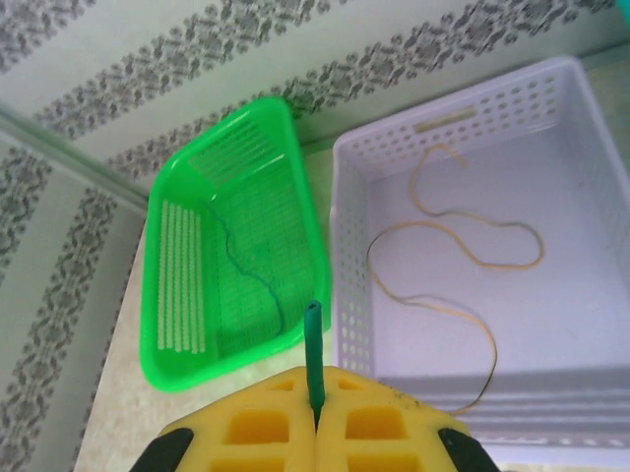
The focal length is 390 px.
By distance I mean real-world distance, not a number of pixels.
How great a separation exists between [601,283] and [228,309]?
438 mm

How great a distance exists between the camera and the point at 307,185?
445 millimetres

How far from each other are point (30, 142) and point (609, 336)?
0.841 m

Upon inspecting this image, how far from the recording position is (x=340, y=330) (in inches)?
14.47

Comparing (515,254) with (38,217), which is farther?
(38,217)

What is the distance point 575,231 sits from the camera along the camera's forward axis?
367mm

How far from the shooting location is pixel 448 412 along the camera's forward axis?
1.183ft

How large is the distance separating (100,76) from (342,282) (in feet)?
1.521

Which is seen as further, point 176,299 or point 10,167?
point 10,167

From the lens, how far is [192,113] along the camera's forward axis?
60.7cm

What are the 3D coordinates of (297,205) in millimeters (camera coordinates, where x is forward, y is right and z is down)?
(566, -25, -51)

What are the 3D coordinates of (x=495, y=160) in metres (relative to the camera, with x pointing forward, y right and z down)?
(0.438, 0.205, -0.090)

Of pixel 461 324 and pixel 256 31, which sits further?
pixel 256 31

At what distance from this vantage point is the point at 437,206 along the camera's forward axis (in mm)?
453

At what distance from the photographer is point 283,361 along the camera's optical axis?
0.476 m

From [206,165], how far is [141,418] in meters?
0.395

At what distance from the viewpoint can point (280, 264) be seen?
53.8 centimetres
